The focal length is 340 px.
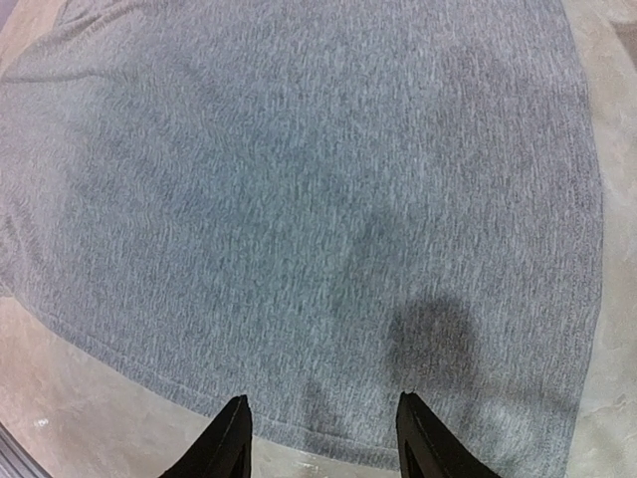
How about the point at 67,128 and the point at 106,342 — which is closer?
the point at 106,342

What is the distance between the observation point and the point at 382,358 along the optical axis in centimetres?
14.8

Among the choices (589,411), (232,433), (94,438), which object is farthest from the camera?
(94,438)

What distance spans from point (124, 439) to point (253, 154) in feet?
0.675

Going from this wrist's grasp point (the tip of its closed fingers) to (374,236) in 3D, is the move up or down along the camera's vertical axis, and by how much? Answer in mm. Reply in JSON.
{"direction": "up", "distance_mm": 53}

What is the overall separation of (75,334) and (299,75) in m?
0.231

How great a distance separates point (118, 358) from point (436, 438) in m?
0.197

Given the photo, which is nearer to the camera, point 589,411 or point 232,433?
point 232,433

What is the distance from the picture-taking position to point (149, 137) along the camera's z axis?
0.195 metres

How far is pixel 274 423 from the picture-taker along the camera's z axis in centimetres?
15.6

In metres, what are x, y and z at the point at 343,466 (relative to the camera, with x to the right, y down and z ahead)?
(0.012, 0.116, 0.146)

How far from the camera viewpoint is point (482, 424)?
13.3cm

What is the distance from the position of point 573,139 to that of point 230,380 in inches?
8.70

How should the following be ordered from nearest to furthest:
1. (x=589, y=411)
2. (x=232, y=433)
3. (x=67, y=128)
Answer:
(x=232, y=433)
(x=589, y=411)
(x=67, y=128)

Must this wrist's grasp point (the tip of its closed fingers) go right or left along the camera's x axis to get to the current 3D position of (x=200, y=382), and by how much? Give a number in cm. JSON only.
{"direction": "left", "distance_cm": 6.7}

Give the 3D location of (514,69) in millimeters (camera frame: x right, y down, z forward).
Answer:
(106, -92, 149)

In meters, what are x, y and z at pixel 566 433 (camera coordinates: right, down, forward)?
(0.127, 0.101, 0.122)

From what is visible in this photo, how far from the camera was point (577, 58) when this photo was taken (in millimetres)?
141

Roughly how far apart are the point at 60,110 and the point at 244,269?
0.244 metres

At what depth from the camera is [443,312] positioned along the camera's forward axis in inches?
5.70

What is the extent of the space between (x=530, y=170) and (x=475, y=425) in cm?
12.6

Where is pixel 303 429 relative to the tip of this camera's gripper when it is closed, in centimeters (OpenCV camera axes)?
(-1.0, 4.4, 5.9)

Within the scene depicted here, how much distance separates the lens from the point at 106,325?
187 millimetres

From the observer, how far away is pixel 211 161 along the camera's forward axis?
0.181 m

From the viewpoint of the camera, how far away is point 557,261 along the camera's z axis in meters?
0.135

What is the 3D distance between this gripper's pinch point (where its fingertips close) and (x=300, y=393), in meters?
0.067

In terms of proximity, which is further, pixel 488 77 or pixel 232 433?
pixel 488 77
